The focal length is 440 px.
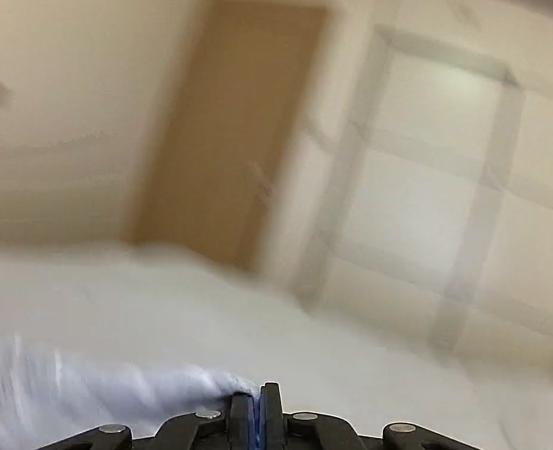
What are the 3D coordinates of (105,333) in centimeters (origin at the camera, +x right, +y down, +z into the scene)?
(-23.7, 14.6, 57.6)

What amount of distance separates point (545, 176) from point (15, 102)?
7.428 ft

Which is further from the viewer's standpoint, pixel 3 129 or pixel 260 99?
pixel 260 99

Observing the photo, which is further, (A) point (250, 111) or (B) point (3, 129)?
(A) point (250, 111)

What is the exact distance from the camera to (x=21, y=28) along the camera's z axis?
4.385 feet

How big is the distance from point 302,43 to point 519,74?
107.2 cm

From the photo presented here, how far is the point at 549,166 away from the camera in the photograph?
1.827 meters

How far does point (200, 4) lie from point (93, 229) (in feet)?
4.328

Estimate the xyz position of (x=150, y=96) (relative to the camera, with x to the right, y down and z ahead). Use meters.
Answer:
(-0.616, -0.657, 2.126)

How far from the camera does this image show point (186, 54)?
7.290ft

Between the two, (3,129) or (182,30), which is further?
(182,30)

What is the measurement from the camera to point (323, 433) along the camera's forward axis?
0.283 feet

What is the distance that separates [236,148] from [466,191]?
3.581 feet

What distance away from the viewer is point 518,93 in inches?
73.67

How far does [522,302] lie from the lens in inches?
71.71

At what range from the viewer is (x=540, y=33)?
72.51 inches

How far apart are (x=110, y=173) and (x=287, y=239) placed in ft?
2.949

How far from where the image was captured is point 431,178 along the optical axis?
195.5 cm

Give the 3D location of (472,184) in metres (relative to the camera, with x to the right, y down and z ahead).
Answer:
(0.890, -0.208, 1.911)

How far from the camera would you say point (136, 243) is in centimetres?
224.6

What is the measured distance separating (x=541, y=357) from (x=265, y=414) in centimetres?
215.8
